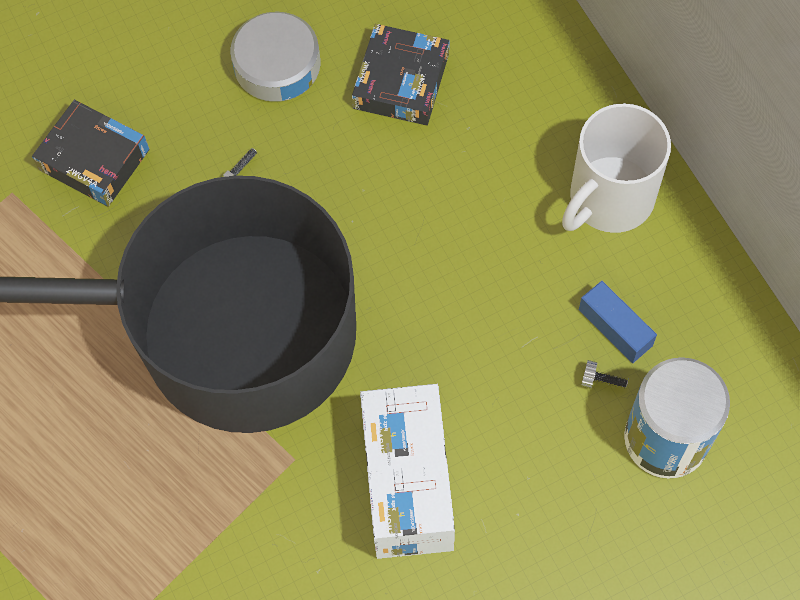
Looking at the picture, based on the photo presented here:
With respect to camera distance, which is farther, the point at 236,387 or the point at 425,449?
the point at 236,387

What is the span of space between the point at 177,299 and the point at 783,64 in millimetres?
576

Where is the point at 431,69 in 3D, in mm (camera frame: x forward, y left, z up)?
(1457, -30, 221)

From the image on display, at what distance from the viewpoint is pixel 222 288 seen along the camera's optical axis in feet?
4.585

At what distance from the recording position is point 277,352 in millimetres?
1372

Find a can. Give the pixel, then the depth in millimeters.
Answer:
[676, 417], 1231 millimeters

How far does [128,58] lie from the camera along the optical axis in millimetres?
1500

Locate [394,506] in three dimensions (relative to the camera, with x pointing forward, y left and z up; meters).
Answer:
(1.244, 0.004, -0.169)

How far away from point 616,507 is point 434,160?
0.374m

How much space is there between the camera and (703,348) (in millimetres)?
1370

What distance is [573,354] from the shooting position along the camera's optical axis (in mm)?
1371

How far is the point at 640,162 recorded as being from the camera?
1.430m

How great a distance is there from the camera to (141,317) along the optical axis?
1360mm

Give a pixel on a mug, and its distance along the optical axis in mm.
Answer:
(618, 156), 1440 mm

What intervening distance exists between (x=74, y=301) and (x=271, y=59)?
32.9 centimetres

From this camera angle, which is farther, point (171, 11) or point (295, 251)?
point (171, 11)

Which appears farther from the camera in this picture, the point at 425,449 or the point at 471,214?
the point at 471,214

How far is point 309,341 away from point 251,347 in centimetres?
5.3

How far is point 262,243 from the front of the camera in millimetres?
1414
